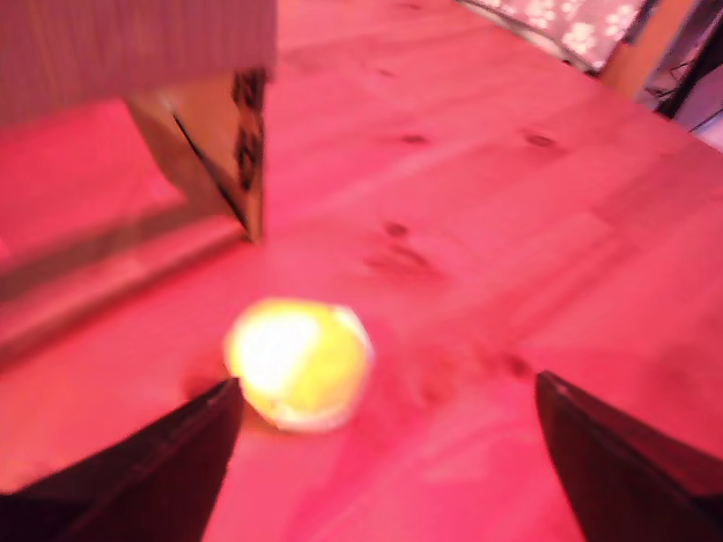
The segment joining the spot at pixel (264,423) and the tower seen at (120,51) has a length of 15.6 cm.
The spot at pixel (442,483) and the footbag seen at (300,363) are 7.9 cm apart.
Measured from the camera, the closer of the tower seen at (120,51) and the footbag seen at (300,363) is the tower.
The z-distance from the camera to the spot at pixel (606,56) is 56.0 cm.
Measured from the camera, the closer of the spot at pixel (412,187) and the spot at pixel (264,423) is the spot at pixel (264,423).
